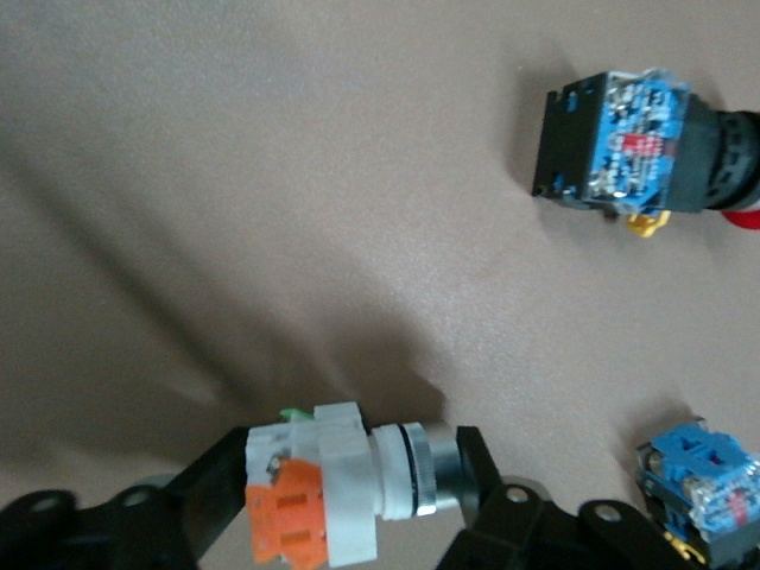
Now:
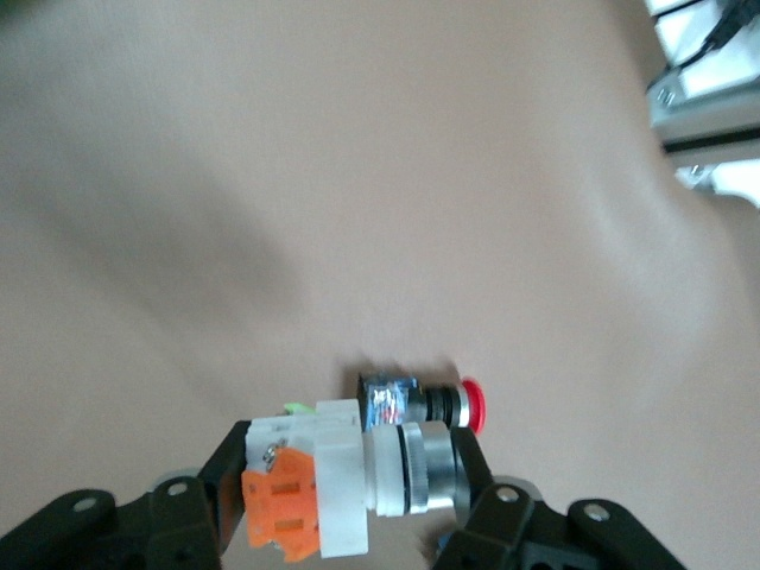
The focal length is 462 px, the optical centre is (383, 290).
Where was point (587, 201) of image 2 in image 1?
out of view
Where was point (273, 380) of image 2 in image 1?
[385, 86]
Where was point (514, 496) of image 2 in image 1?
on the gripper
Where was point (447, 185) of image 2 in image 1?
out of view
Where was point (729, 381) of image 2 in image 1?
out of view
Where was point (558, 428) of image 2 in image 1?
out of view
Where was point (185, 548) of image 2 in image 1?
on the gripper
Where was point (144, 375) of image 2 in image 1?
[107, 34]
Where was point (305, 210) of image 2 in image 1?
out of view
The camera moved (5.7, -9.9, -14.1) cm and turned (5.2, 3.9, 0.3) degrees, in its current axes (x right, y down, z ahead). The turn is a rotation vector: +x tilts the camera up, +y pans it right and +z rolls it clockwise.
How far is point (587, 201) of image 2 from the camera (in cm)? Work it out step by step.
In image 1: out of view, so can't triangulate
Depth ≈ 31.9 cm
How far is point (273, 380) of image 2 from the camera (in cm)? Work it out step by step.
In image 1: (385, 86)
Lens distortion: small
Without the rotation = (385, 86) rotated by (-5.2, -3.9, -0.3) degrees = (353, 134)
Disparity in y = 134 - 380 = -246 px
Pixels from centre = 134 - 290 = -156 px
Depth = (focal length · move down - pixels from centre · move ahead) / disparity = (462 · (-9.9) - (-156) · (-14.1)) / (-246) = (-4573.8 - 2199.6) / (-246) = -6773.4 / (-246) = 27.5 cm
